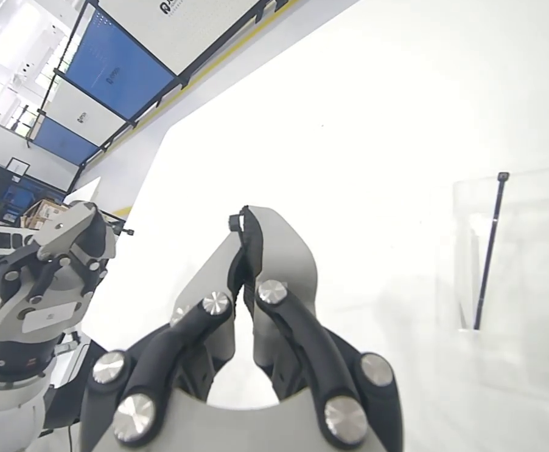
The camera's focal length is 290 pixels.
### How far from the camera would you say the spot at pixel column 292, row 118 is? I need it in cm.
About 40.0 cm from the camera.

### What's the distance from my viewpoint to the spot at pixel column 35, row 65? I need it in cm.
Approximately 400.5 cm.

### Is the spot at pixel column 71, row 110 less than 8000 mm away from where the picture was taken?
Yep

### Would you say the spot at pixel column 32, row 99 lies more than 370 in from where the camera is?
Nope

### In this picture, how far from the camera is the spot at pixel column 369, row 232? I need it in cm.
Looks like 25.6 cm.

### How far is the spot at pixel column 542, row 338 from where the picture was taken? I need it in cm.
It's about 16.4 cm away.

